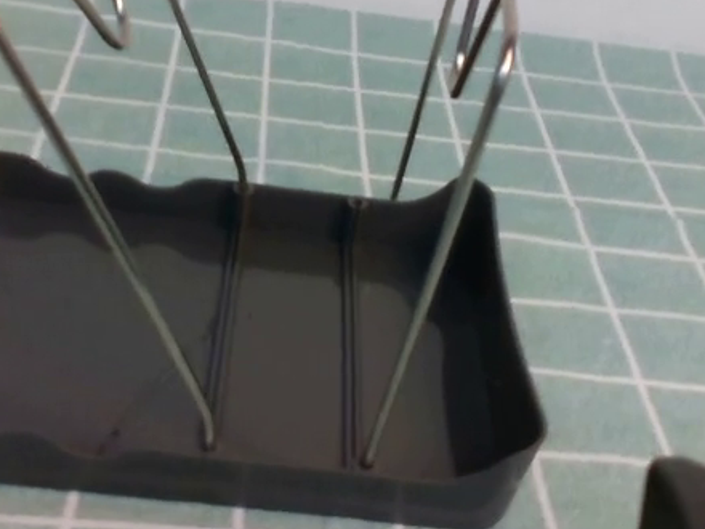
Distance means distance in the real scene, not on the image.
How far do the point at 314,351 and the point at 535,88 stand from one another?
0.311 meters

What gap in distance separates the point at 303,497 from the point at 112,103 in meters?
0.285

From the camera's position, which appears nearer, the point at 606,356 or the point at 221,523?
the point at 221,523

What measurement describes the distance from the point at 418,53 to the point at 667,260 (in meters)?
0.227

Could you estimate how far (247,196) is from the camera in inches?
18.02

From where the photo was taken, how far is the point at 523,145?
60.0 centimetres

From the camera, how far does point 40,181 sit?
18.41 inches

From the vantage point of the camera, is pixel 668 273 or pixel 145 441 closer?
pixel 145 441

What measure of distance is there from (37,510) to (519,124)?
38.8 centimetres

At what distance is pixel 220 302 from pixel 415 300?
0.094 metres

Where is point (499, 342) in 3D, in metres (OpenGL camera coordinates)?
(0.063, -0.033, -0.418)

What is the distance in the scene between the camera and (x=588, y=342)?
47.4cm

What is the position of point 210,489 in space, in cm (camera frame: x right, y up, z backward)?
(-5.2, -8.3, -35.9)

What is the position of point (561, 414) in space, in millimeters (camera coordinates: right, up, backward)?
(93, -67, -435)

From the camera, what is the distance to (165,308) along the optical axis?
43.0cm

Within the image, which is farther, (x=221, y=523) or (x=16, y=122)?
(x=16, y=122)

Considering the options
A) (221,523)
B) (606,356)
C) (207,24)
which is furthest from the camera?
(207,24)

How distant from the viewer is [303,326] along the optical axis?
43.6cm

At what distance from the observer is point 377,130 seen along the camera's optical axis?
1.901ft

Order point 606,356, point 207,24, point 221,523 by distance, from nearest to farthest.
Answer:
1. point 221,523
2. point 606,356
3. point 207,24

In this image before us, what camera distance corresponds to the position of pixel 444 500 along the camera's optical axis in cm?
36.3

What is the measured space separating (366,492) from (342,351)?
0.084 m

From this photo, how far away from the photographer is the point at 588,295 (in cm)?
50.0
